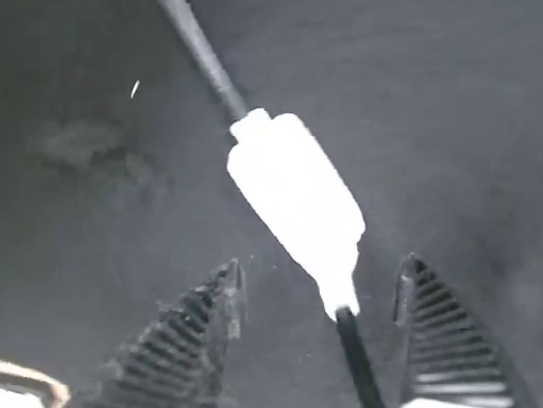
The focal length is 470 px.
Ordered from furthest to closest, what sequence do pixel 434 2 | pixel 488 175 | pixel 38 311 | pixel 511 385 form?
pixel 38 311, pixel 488 175, pixel 434 2, pixel 511 385

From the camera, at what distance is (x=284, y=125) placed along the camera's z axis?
0.568 ft

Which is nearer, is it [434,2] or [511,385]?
[511,385]

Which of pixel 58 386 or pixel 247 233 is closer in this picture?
pixel 247 233

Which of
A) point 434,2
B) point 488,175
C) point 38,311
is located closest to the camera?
point 434,2

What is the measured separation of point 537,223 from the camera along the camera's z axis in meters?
0.19

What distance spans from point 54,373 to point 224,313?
0.14 metres

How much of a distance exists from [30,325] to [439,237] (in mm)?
178

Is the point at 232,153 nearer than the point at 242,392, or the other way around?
the point at 232,153

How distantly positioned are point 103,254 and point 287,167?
0.273ft

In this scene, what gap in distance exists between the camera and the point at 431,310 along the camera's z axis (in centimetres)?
10.3

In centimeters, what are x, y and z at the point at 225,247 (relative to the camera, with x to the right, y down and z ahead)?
(-1.9, 1.8, 19.3)

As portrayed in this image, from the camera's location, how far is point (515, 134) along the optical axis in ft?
0.58

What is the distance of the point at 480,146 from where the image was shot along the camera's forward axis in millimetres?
178

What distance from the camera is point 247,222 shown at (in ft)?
0.62

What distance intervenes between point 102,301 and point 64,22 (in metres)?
0.11

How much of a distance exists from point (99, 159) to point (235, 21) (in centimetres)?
7.1

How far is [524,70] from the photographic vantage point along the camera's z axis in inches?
6.56

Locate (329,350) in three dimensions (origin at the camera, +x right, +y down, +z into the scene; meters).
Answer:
(0.027, 0.067, 0.214)

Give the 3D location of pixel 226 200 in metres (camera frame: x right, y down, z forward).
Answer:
(-0.017, -0.001, 0.185)

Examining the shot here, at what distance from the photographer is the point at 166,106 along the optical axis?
17.1cm

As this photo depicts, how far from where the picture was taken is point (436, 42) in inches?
6.40
